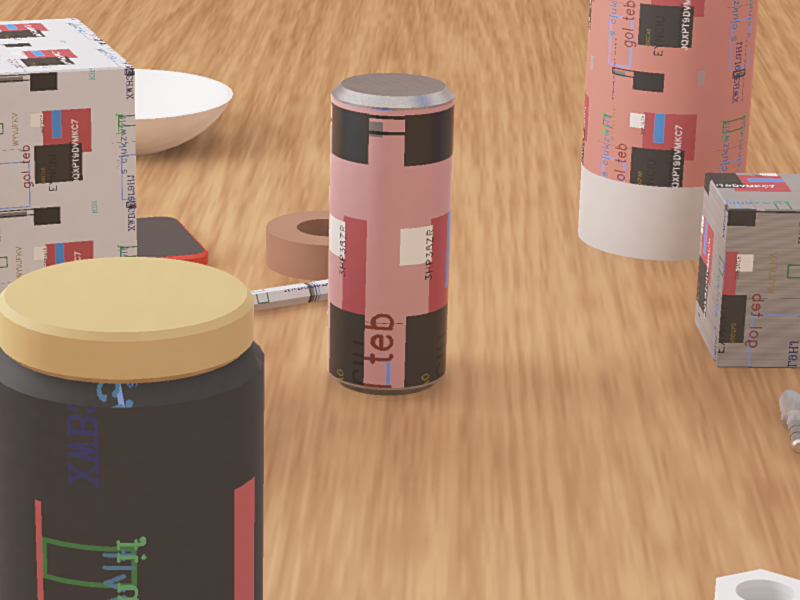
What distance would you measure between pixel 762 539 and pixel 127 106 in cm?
29.2

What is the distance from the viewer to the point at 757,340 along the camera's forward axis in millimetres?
1033

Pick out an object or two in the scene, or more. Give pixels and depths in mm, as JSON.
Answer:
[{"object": "can", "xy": [389, 232], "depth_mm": 964}]

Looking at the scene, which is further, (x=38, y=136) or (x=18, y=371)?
(x=38, y=136)

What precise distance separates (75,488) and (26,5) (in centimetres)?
122.7

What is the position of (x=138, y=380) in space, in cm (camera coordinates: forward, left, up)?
(62.2, 7.2, -2.2)

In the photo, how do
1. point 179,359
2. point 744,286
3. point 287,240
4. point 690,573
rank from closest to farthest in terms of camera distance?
point 179,359, point 690,573, point 744,286, point 287,240

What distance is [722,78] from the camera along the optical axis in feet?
3.832

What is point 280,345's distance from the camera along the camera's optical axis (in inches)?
41.35

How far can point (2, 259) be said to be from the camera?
0.868 m

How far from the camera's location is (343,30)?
1.742 meters

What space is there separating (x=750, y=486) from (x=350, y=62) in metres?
0.789

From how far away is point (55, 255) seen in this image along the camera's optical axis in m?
0.875

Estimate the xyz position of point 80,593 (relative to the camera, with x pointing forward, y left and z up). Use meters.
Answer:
(0.639, 0.090, -0.083)

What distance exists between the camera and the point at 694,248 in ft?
3.913

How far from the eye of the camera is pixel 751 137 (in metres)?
1.452

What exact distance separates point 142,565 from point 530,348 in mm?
443

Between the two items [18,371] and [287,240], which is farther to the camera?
[287,240]
